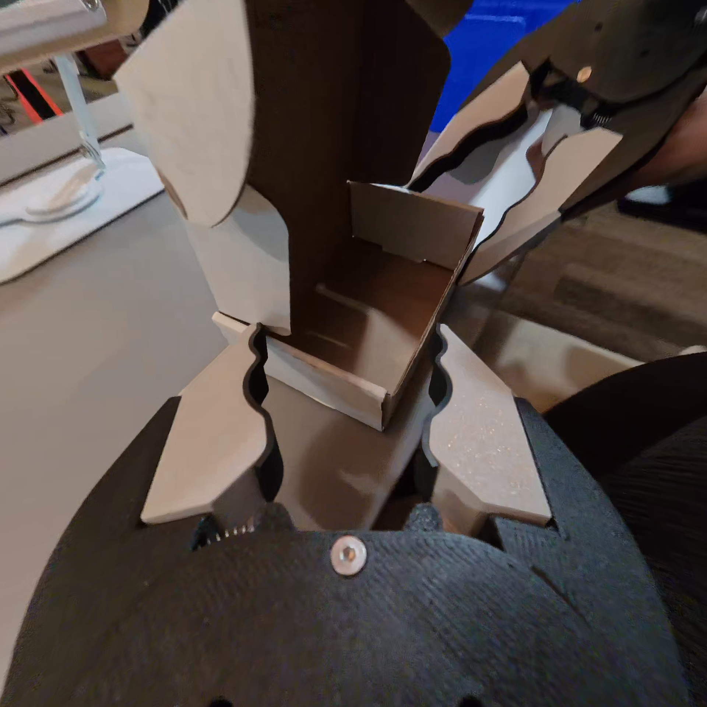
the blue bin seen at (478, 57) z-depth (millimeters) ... 301
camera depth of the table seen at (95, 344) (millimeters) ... 227
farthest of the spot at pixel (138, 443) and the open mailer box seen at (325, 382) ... open mailer box seen at (325, 382)
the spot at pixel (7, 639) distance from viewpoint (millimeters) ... 136
